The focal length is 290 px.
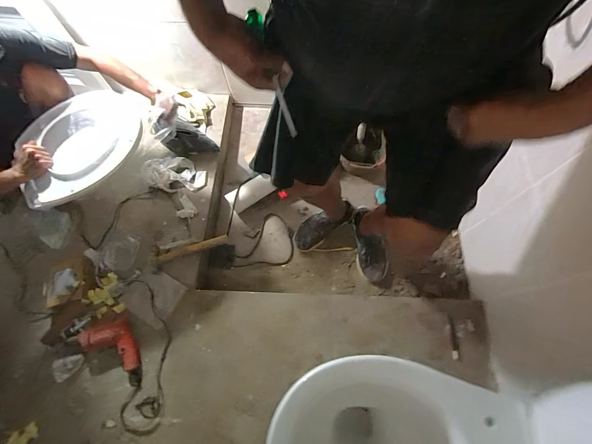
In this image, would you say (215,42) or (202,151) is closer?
(215,42)

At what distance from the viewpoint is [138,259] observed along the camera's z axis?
1089 mm

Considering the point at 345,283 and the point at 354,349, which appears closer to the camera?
the point at 354,349

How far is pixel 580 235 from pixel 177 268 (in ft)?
3.850

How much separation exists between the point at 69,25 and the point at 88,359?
127.4 cm

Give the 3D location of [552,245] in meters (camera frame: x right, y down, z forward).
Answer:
(0.636, 0.058, 0.707)

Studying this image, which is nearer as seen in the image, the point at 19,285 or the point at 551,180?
the point at 551,180

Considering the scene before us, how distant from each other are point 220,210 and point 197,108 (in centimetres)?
49.7

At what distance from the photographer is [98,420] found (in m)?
0.875

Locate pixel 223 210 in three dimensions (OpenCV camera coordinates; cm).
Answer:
(-32.5, -5.0, 127.7)

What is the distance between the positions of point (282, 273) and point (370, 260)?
0.343 m

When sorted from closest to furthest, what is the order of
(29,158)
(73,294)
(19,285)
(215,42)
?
(215,42) < (29,158) < (73,294) < (19,285)

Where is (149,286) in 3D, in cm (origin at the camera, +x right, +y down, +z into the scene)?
(-53.7, 23.5, 104.6)

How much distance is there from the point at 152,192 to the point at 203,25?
35.52 inches

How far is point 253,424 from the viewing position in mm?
887

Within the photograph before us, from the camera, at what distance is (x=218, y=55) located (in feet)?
1.427

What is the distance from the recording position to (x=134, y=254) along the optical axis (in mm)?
1108

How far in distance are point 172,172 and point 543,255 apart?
127.4cm

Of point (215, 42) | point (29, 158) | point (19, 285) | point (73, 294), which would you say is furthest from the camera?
point (19, 285)

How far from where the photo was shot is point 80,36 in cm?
115.8

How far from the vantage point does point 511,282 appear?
81.3cm

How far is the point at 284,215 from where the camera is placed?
4.007 feet

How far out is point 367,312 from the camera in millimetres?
1026
